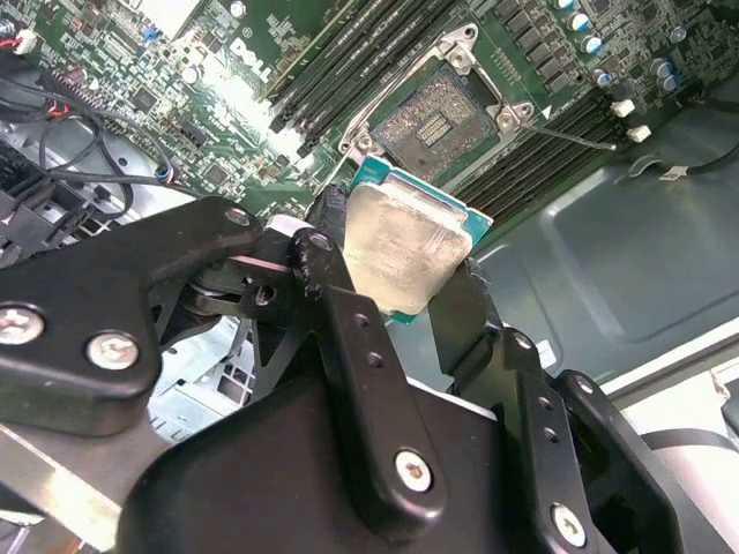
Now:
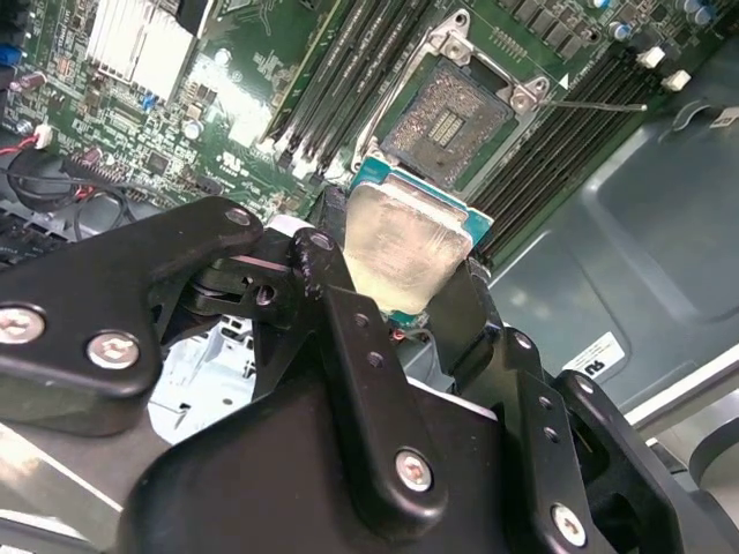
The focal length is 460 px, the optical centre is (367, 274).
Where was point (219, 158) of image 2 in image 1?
[210, 109]
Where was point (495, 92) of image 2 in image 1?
[486, 107]
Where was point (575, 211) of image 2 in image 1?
[532, 231]
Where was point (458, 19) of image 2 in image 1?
[468, 31]
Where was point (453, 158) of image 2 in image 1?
[434, 159]
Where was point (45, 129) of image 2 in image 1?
[29, 36]
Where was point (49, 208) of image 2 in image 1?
[16, 119]
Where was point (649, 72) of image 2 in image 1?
[619, 120]
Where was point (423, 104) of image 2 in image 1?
[418, 102]
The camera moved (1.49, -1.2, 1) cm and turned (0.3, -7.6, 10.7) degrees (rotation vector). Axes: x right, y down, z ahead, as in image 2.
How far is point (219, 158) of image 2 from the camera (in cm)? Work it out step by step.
Same point in image 1: (210, 109)
Lens distortion: small
With the camera's turn undone = (210, 109) rotated by (-0.3, 7.6, -10.7) degrees = (249, 143)
Parallax in x = 249 - 219 = 30 px
Pixels from centre = 249 - 367 = -118 px
Depth = (focal length * move right - pixels from centre * move ahead) / parallax = (460 * 1.49 - (-118) * 1) / 30 = (685.4 - (-118)) / 30 = 803.4 / 30 = 26.8 cm
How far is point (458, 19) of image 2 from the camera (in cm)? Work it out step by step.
Same point in image 1: (468, 31)
Lens distortion: small
With the camera's turn undone = (468, 31) rotated by (-0.3, 7.6, -10.7) degrees = (484, 6)
Parallax in x = 484 - 458 = 26 px
Pixels from centre = 484 - 367 = 117 px
Depth = (focal length * move right - pixels from centre * move ahead) / parallax = (460 * 1.49 - 117 * 1) / 26 = (685.4 - 117) / 26 = 568.4 / 26 = 21.9 cm
